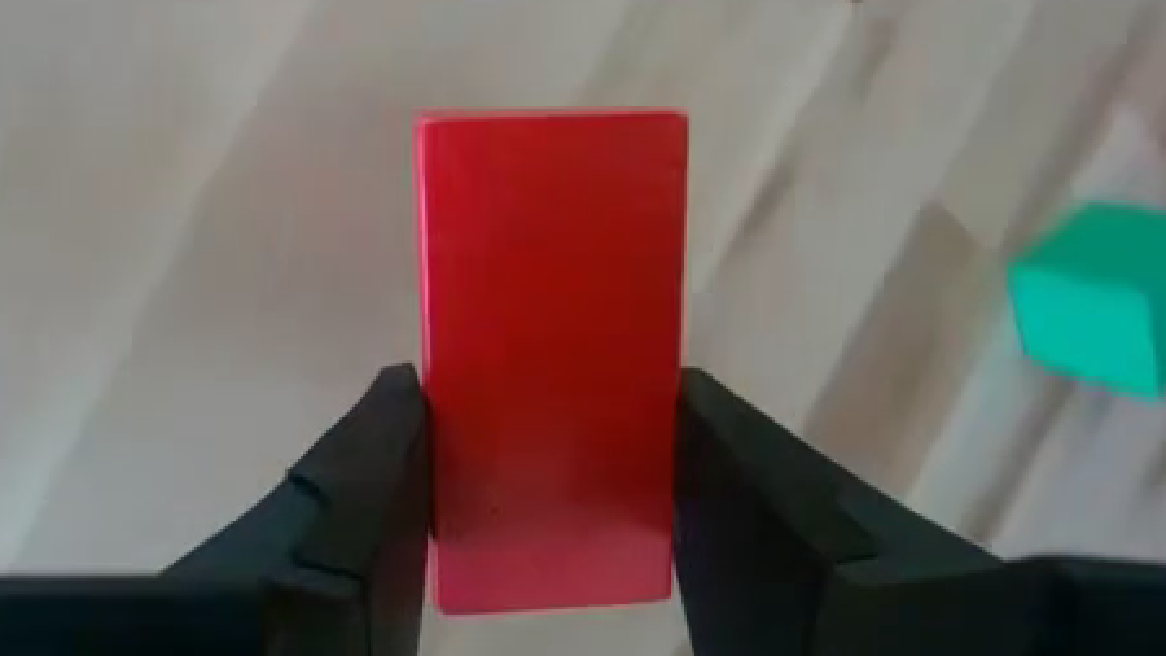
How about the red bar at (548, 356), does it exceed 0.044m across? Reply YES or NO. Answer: NO
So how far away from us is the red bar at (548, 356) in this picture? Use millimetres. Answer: 94mm or so.
